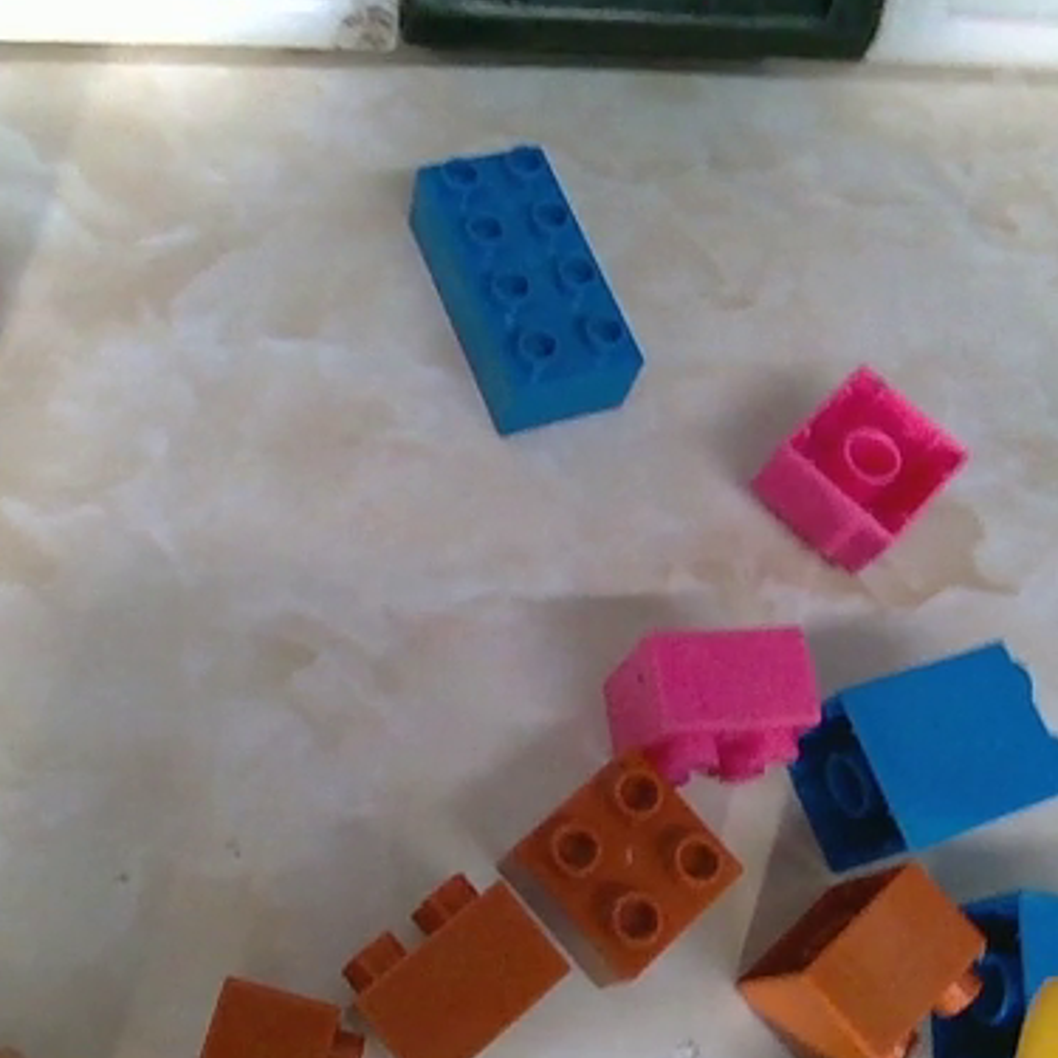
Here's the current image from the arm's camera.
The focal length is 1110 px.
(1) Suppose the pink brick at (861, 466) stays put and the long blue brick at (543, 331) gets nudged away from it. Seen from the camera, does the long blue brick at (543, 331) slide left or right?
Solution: Left.
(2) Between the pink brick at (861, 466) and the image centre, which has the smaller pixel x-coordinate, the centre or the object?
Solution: The centre.
